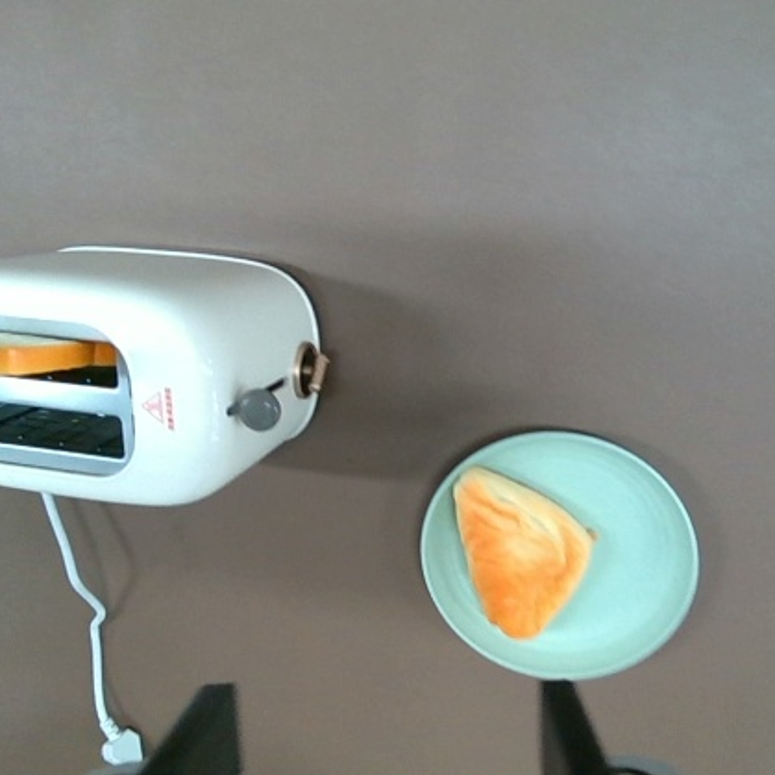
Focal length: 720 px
**Question:** Would the left-right distance between the orange pastry and the cream-white toaster start shrinking if the orange pastry rolled toward the right of the picture?
**Answer:** no

**Question:** Compared with panning right, does panning the camera left carry less or more chance of the orange pastry blocking the middle of the view?
**Answer:** less

**Question:** If a hand at the photo's centre reaches for the pale green plate located at 642,572, does it go left or right?
**Answer:** right

